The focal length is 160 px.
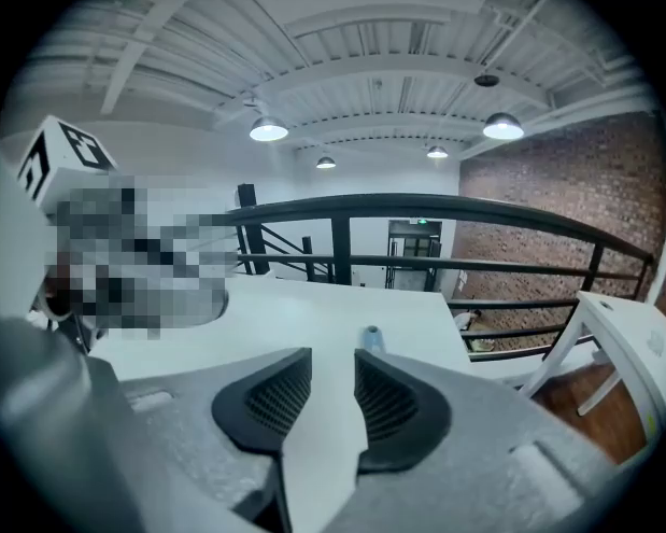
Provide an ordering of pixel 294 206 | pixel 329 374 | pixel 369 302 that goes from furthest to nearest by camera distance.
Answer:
pixel 294 206
pixel 369 302
pixel 329 374

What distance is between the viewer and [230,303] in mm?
351

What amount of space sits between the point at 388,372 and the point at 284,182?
516.0 centimetres

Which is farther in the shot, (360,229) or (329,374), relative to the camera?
(360,229)

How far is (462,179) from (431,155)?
73.10 inches

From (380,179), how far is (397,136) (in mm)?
1380

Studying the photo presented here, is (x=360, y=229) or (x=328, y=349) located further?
(x=360, y=229)

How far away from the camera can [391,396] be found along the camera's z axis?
0.064 metres

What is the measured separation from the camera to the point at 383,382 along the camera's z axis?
0.070 meters

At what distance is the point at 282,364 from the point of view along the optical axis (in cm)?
7.9

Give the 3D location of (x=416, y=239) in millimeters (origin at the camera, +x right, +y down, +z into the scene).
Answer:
(2950, -945, 5327)

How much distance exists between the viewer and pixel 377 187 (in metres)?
4.644

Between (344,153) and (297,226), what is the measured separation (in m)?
2.697

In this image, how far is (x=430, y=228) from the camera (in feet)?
16.339

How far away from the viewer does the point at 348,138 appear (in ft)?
13.008

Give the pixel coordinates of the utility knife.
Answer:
[371,337]

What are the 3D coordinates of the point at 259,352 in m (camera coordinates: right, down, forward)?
(-0.111, 0.132, 0.219)

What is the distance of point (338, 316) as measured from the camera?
0.295 meters
